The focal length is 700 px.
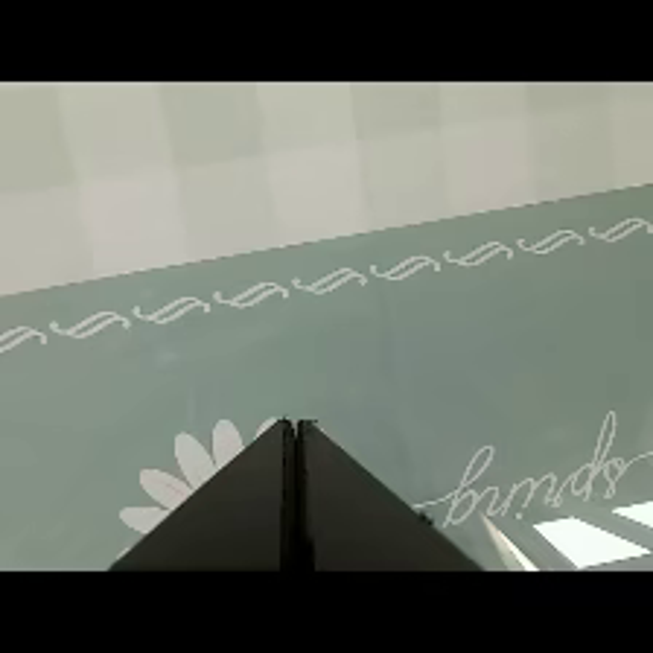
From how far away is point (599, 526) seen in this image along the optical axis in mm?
357

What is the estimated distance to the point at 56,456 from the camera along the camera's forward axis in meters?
0.307

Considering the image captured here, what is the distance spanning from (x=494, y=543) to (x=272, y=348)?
0.150 m

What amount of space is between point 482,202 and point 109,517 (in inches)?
8.71

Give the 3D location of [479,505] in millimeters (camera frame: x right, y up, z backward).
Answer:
(86, -83, -344)

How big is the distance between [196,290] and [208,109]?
0.076 meters

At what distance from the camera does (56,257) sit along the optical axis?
0.294 meters

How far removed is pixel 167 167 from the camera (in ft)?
0.969

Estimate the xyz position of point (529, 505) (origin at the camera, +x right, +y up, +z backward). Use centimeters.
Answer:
(11.2, -8.4, -34.9)

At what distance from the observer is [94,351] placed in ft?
0.993

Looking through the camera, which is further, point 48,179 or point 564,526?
point 564,526

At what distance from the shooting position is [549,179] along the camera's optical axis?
323 millimetres

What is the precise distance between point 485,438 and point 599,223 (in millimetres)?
116

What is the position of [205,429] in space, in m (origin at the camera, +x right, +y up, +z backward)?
(-0.045, -0.042, -0.316)

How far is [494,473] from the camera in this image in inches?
13.49

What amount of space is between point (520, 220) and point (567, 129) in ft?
0.150

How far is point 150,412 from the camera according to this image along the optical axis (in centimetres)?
31.1

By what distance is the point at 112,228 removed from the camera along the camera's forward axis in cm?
29.6

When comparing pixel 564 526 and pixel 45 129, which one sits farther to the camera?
pixel 564 526

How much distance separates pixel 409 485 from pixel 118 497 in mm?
136
